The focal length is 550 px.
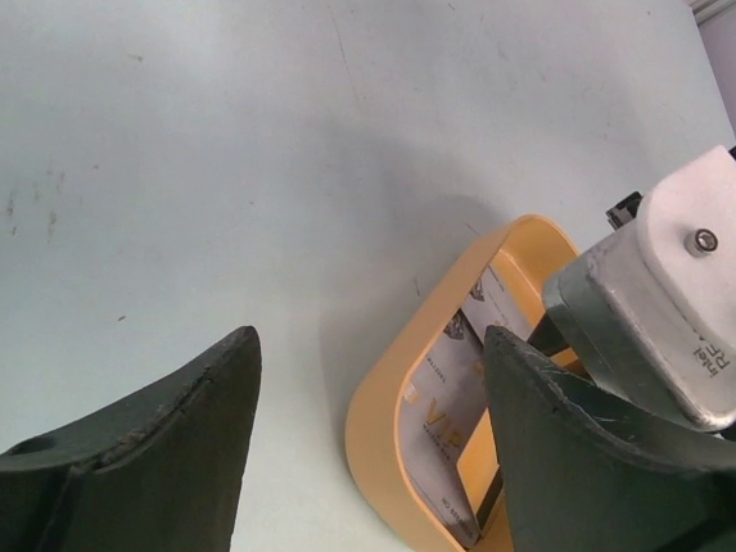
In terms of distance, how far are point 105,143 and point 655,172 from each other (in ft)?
1.641

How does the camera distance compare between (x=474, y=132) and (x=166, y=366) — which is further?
(x=474, y=132)

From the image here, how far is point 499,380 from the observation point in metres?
0.127

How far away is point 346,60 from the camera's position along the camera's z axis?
0.319 m

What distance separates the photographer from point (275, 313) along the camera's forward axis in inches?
9.69

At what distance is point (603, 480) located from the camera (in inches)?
2.77

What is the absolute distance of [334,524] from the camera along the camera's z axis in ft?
0.770

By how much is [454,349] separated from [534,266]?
9.4cm

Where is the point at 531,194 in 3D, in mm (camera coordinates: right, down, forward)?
(117, -59, 394)

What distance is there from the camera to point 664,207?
0.358 ft

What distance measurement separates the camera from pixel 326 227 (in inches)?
10.89

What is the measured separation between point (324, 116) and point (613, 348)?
223 millimetres

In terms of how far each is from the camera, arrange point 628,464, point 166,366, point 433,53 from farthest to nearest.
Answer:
point 433,53 → point 166,366 → point 628,464

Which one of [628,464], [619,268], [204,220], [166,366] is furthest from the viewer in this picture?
[204,220]

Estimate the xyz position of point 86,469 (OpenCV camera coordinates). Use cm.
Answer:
(-3.1, 2.1, 6.1)

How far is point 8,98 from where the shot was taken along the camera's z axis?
0.206 m

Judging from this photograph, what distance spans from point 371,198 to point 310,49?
0.091 m

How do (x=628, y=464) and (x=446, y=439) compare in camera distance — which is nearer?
(x=628, y=464)

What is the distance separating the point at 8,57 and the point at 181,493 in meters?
0.200

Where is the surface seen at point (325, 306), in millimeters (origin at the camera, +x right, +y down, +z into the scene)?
(-20, 14, 263)

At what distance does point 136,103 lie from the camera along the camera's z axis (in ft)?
0.773

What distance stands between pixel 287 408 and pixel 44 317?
0.325ft

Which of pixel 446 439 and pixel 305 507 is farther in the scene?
pixel 446 439
